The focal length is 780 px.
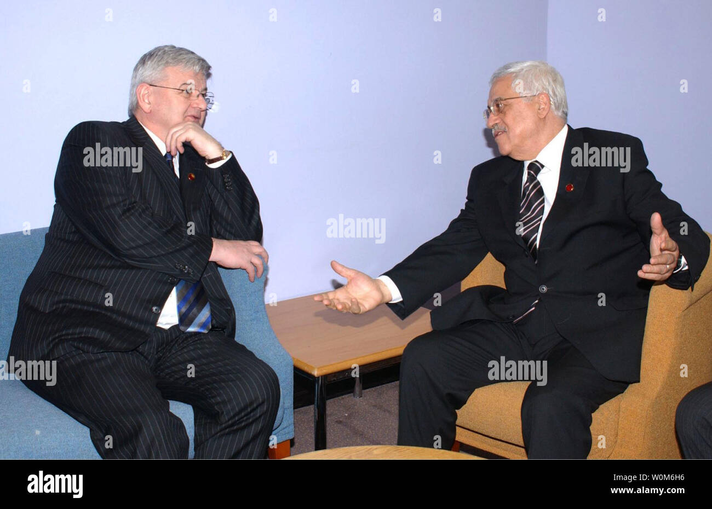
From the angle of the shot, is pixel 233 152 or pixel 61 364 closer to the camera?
pixel 61 364

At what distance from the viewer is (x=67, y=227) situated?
2.54 m

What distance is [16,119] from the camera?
2.74 m

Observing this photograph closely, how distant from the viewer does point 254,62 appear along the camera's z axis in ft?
10.6

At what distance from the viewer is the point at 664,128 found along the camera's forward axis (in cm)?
383

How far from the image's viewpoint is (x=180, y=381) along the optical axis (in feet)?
8.21

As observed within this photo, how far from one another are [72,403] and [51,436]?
0.38 ft

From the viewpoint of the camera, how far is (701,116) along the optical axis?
12.1 feet

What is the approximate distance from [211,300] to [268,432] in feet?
1.66

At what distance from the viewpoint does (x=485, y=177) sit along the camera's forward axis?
115 inches

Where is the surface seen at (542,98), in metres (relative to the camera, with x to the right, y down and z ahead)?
(0.66, -0.55, 2.75)

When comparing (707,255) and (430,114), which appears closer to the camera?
(707,255)

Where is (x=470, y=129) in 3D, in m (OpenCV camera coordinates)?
(0.59, -0.65, 4.05)

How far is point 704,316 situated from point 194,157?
71.5 inches

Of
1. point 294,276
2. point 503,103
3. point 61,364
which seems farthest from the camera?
point 294,276

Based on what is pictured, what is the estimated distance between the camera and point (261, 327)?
2.80 meters

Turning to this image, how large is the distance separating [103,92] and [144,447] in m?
1.40

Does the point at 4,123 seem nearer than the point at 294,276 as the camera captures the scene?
Yes

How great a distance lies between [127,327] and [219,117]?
3.55ft

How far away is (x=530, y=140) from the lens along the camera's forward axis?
9.08ft

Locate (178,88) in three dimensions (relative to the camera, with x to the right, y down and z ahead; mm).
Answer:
(-615, -573, 2697)

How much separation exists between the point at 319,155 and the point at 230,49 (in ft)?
2.06

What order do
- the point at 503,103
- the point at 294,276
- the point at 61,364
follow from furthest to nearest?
the point at 294,276
the point at 503,103
the point at 61,364
